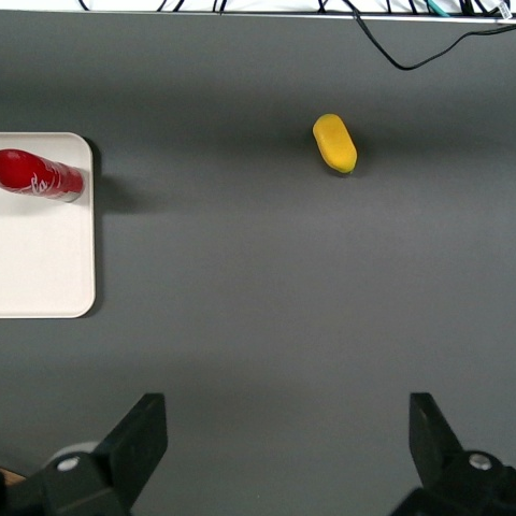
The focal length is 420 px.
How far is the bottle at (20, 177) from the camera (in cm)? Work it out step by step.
Physical size: about 5.0 cm
Edge pixels: (17, 193), (25, 151)
Size in the image = sqrt((25 - 17)^2 + (193 - 151)^2) = 43 px
Depth = focal length * physical size / size in the image = 420 * 5.0 / 43 = 48.8 cm
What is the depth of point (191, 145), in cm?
60.6
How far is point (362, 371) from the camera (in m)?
0.627
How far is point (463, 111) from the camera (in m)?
0.623
